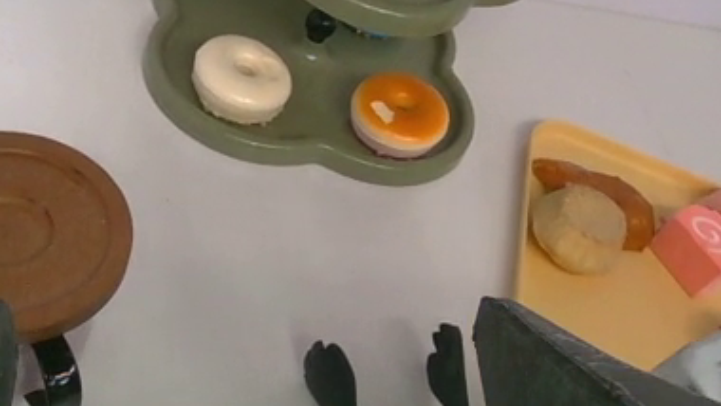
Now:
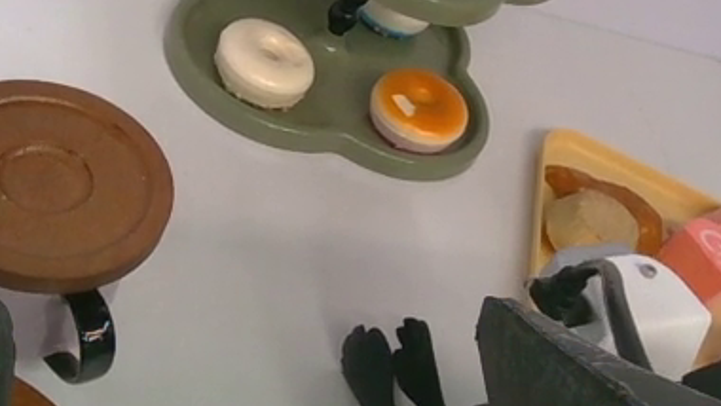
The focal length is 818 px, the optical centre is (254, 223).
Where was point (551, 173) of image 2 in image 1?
[538, 167]
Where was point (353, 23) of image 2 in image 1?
[333, 29]
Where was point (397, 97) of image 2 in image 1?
[376, 104]
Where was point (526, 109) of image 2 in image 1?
[516, 100]
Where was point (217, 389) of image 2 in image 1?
out of view
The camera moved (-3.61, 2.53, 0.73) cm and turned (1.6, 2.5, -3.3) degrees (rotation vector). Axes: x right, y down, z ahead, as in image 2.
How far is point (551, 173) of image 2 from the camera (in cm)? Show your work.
Match in image 1: (538, 167)
Lens distortion: small
Without the rotation = (538, 167) rotated by (-1.6, -2.5, 3.3) degrees = (500, 206)
Parallax in x = 500 - 551 = -51 px
Pixels from centre = 500 - 254 = 246 px
Depth = (focal length × move right - pixels from centre × move ahead) / parallax = (818 × (-3.61) - 246 × 0.73) / (-51) = (-2952.98 - 179.58) / (-51) = -3132.56 / (-51) = 61.4 cm
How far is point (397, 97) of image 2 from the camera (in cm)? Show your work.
Match in image 1: (376, 104)
Lens distortion: small
Without the rotation = (376, 104) rotated by (-1.6, -2.5, 3.3) degrees = (345, 134)
Parallax in x = 345 - 397 = -52 px
Pixels from centre = 345 - 254 = 91 px
Depth = (focal length × move right - pixels from centre × move ahead) / parallax = (818 × (-3.61) - 91 × 0.73) / (-52) = (-2952.98 - 66.43) / (-52) = -3019.41 / (-52) = 58.1 cm
